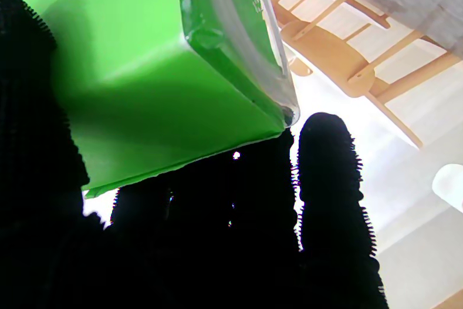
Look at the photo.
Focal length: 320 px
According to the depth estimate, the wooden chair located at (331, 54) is 471 mm from the camera.
